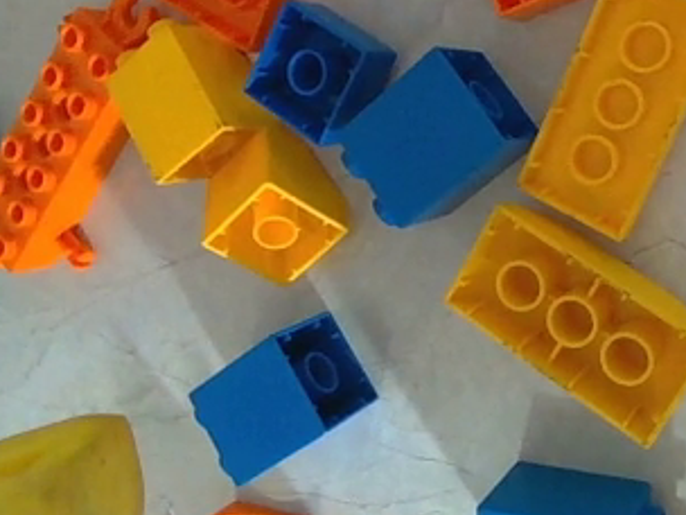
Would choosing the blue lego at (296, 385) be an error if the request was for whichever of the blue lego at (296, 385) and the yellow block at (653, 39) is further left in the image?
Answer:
No.
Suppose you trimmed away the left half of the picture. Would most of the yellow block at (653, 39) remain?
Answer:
Yes.
